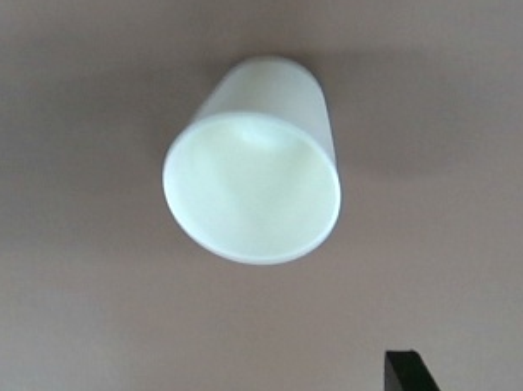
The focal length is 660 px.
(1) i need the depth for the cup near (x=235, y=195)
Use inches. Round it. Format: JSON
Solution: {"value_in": 12}
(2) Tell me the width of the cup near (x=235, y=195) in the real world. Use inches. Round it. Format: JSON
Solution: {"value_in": 3}
